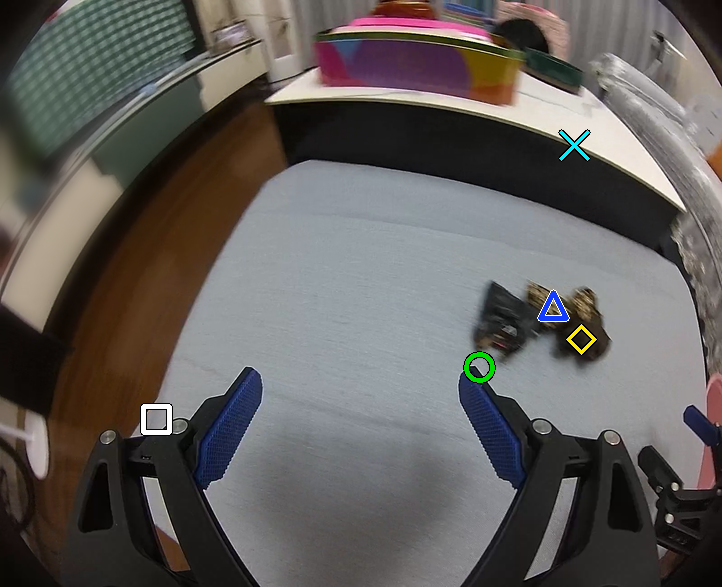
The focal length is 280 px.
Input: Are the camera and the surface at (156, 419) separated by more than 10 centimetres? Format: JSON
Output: {"result": true}
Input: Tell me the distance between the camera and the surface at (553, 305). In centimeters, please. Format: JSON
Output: {"result_cm": 19.4}
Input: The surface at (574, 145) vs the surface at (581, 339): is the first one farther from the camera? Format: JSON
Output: {"result": true}
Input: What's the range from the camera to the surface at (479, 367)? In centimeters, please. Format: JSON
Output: {"result_cm": 20.1}
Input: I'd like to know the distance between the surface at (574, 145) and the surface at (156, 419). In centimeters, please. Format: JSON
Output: {"result_cm": 50.9}
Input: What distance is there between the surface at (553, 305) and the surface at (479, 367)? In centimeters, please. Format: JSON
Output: {"result_cm": 8.4}
